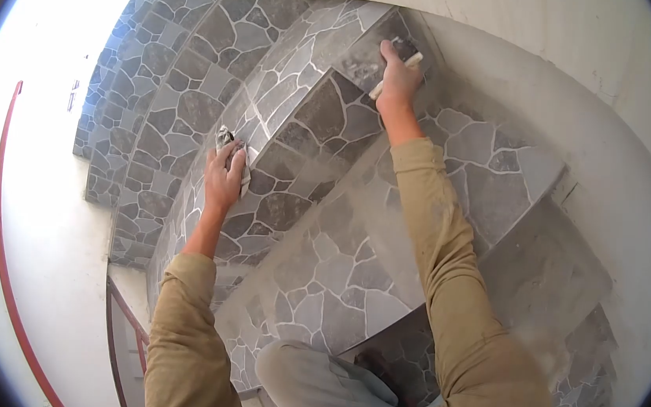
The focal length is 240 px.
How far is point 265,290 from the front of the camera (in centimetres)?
67.2

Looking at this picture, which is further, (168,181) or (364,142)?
(168,181)

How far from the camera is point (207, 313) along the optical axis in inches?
12.65

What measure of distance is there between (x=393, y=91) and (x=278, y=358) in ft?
1.573

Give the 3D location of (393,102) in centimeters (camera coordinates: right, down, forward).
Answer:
(10.3, -15.4, 34.0)

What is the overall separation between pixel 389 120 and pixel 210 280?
38.3 centimetres

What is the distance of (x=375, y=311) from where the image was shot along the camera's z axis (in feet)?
1.451

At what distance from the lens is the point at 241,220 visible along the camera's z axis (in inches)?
20.92

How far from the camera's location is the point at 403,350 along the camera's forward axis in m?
0.574

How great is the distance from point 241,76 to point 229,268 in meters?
0.555

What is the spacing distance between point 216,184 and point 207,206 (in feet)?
0.145

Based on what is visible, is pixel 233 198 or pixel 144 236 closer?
pixel 233 198

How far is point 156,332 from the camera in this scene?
0.235 metres

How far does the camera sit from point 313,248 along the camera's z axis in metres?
0.588

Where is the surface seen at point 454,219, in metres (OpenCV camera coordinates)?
(0.176, 0.023, 0.298)

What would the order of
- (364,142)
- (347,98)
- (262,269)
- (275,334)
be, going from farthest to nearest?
(262,269) → (275,334) → (364,142) → (347,98)

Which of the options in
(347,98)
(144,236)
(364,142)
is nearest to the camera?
(347,98)

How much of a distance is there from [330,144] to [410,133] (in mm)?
201

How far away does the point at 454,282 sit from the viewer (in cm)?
25.3

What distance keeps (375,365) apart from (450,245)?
0.492 metres

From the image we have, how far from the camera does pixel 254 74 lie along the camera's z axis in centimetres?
58.1

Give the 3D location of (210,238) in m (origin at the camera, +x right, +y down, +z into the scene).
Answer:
(-0.195, 0.059, 0.377)

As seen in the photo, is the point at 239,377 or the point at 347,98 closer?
the point at 347,98
